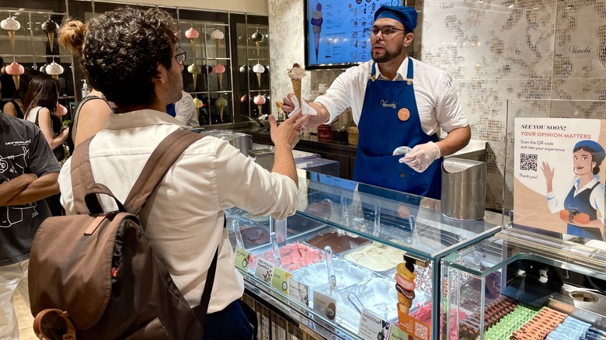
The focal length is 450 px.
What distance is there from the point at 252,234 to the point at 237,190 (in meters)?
0.97

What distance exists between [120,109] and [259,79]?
15.8ft

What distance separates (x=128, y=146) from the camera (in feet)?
3.69

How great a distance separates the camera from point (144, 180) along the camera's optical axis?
1.07 meters

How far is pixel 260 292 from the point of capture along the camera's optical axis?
1818mm

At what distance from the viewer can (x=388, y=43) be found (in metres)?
2.59

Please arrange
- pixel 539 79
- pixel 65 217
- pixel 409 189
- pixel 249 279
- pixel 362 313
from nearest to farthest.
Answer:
1. pixel 65 217
2. pixel 362 313
3. pixel 249 279
4. pixel 409 189
5. pixel 539 79

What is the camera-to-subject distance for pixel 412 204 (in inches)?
70.2

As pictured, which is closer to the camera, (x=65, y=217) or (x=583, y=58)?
(x=65, y=217)

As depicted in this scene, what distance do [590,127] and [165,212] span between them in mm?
987

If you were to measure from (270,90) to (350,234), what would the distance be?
459cm

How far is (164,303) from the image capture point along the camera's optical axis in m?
1.07

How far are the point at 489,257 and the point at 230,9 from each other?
17.4 feet

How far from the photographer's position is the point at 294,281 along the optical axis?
5.44 ft

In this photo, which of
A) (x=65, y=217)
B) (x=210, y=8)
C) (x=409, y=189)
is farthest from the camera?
(x=210, y=8)

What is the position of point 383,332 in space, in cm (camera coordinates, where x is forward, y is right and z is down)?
(132, 23, 47)

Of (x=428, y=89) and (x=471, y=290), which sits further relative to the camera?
(x=428, y=89)

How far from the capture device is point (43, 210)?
2.41 m

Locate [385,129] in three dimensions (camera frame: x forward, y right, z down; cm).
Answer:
(266, 48, -24)

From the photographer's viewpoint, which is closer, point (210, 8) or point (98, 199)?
point (98, 199)

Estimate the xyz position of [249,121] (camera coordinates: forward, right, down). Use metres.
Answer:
(6.05, -0.71, -0.65)

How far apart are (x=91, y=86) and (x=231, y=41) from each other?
477cm

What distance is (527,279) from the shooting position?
1.29 metres
